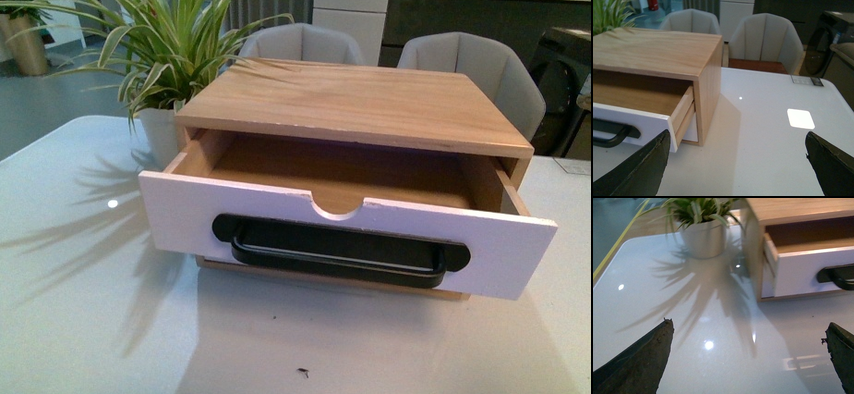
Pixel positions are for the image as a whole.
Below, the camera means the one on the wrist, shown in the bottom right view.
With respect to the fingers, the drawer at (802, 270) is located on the right.
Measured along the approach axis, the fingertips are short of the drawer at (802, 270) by 0.170 m.
